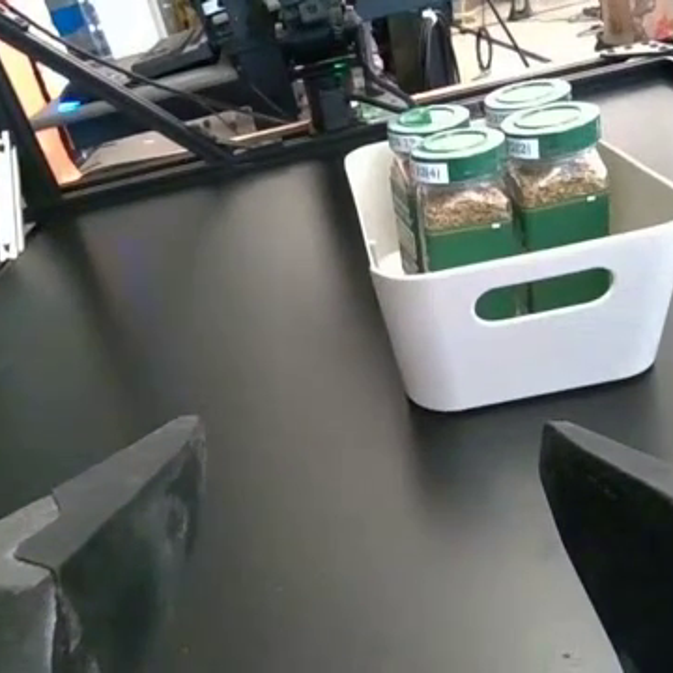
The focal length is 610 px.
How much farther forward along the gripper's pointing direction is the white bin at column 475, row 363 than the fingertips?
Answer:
6 in forward.
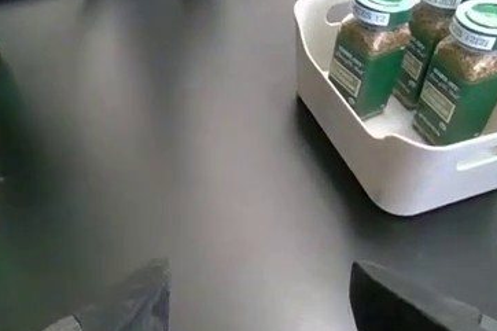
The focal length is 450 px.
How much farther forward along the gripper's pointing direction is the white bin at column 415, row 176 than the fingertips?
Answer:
7 in forward.
